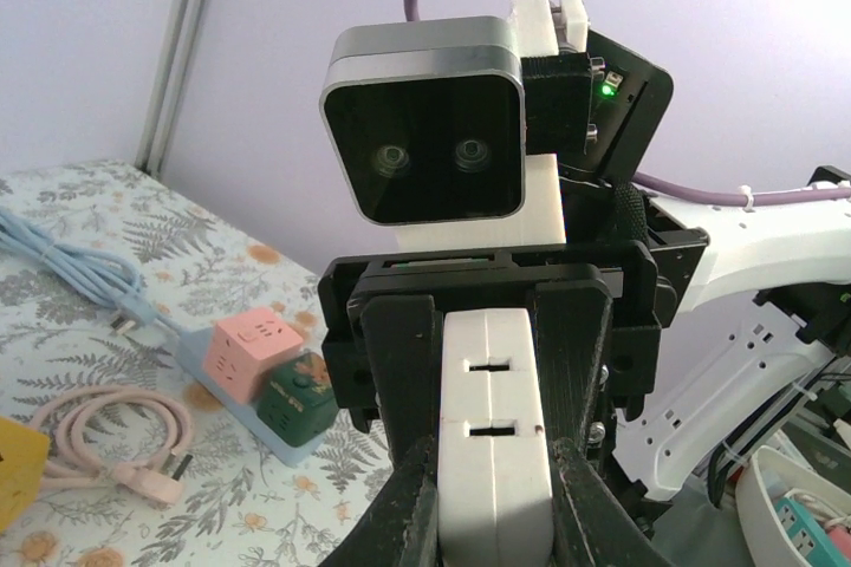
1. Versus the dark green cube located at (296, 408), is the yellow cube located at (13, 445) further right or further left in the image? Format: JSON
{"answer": "left"}
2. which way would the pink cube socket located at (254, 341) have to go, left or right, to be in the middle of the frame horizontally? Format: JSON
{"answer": "right"}
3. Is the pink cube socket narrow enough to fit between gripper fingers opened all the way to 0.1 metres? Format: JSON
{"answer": true}
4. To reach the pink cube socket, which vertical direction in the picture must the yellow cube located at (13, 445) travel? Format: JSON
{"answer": "up"}
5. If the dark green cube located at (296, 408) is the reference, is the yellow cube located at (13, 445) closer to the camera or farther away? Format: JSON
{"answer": "closer"}
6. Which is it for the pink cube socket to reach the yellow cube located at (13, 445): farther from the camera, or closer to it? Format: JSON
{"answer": "closer"}
